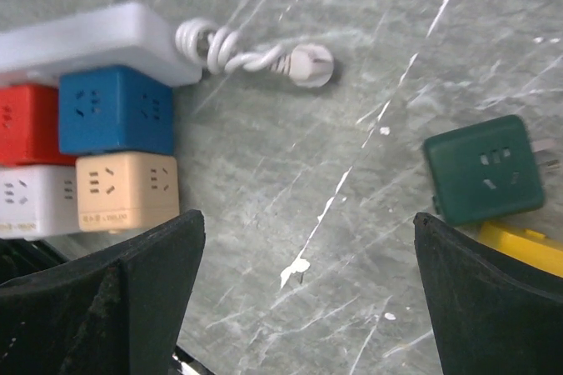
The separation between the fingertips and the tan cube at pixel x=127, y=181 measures 17.8 cm.
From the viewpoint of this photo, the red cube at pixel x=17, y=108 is 27.6 cm away.
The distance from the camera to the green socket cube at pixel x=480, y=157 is 20.7 cm.
